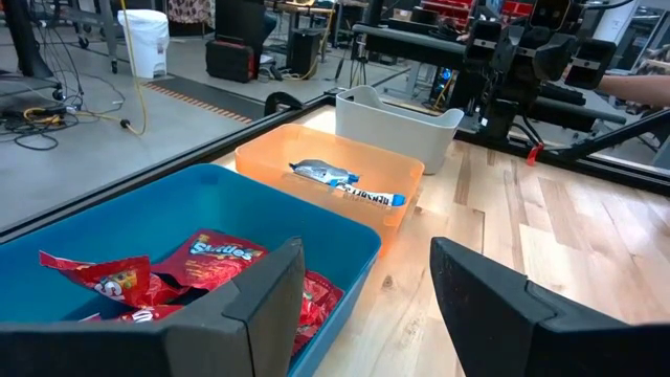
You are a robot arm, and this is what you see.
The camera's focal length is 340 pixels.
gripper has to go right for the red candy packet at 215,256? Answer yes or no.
No.

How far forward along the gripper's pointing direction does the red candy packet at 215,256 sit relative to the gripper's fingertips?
It's 14.7 centimeters.

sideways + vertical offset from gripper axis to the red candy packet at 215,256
You'd move 11.2 centimeters to the left and 9.0 centimeters down.

